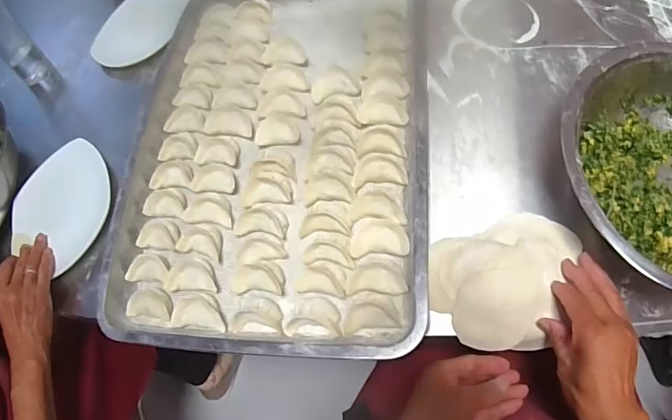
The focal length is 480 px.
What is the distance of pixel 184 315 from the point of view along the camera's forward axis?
0.458m

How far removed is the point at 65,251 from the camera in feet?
1.763

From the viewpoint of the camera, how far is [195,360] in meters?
1.021

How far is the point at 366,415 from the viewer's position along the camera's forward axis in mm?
494

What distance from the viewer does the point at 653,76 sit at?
16.99 inches

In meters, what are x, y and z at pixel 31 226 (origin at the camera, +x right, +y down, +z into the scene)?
(-0.431, 0.022, 0.564)

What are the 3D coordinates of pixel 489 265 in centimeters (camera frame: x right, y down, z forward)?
(13.6, 5.0, 40.8)

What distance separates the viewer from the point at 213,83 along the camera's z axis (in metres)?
0.585

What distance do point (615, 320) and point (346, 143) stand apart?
0.313 metres

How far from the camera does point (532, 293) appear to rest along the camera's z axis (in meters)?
0.394

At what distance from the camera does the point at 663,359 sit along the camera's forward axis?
0.821m

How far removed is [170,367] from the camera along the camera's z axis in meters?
1.049

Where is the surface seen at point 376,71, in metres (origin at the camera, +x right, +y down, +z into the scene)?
(0.043, -0.160, 0.534)

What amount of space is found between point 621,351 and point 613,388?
3.0 cm
